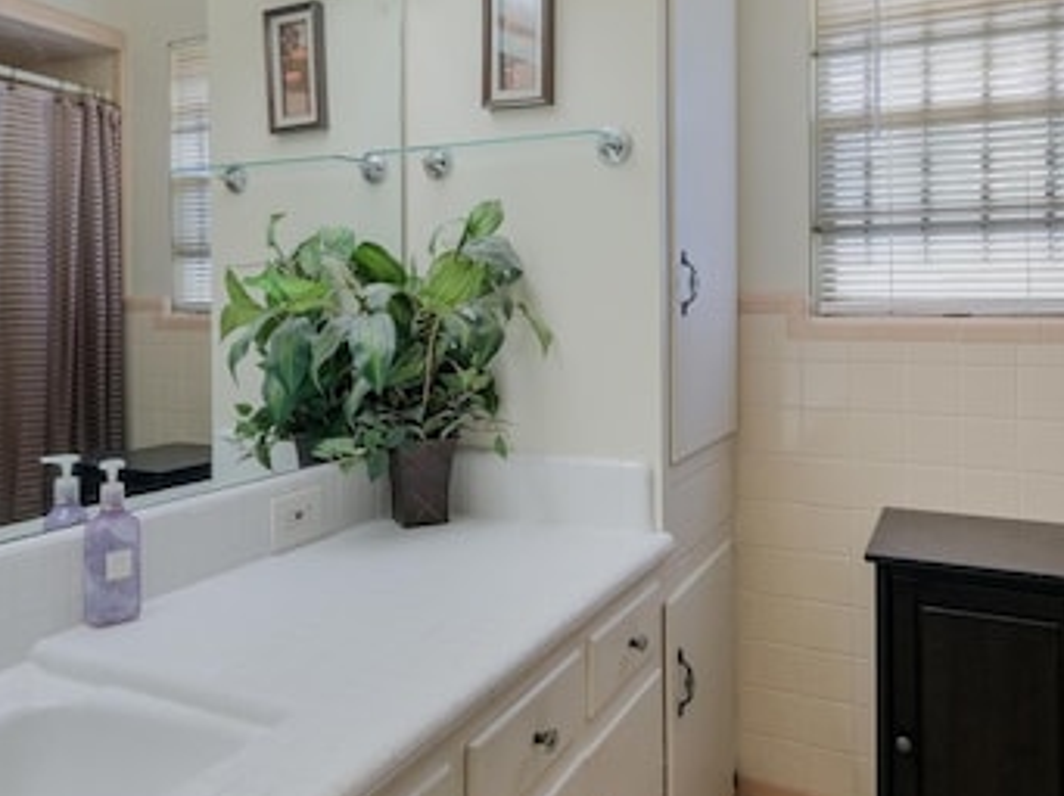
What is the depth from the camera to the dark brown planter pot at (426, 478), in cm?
170.8
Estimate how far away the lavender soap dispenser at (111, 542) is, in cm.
120.4
